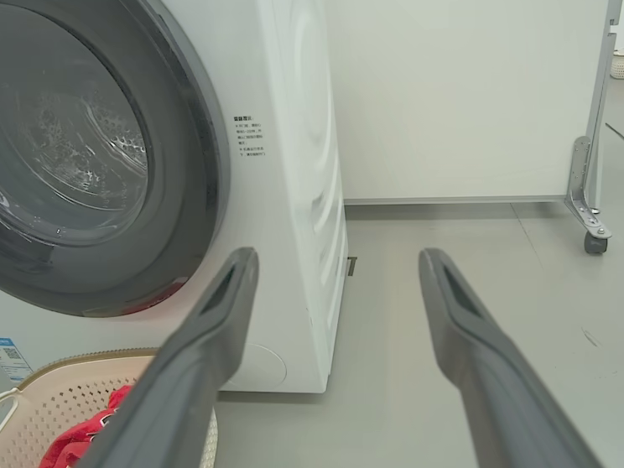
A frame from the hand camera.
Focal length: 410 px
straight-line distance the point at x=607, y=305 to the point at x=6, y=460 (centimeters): 104.9
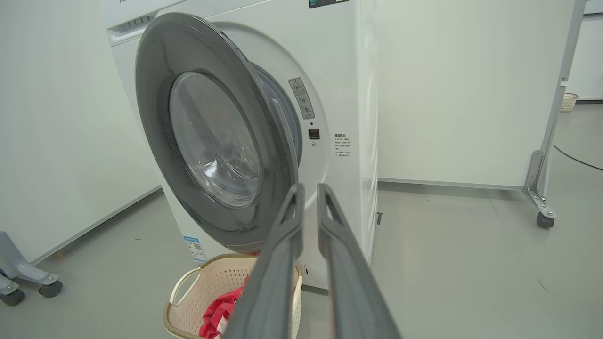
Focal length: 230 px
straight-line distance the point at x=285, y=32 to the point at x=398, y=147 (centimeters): 79.8
